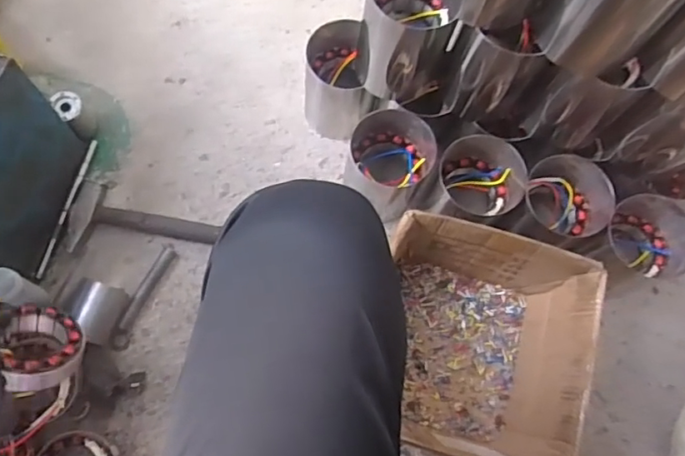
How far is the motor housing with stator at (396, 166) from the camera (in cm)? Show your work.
Opposite edges: (416, 115), (362, 194)
Physical size ≈ 15.1 cm
Apparent size = √((416 − 362)² + (194 − 115)²) = 96 px
Focal length ≈ 550 px
Depth = focal length × physical size / apparent size = 550 × 15.1 / 96 = 86.5 cm
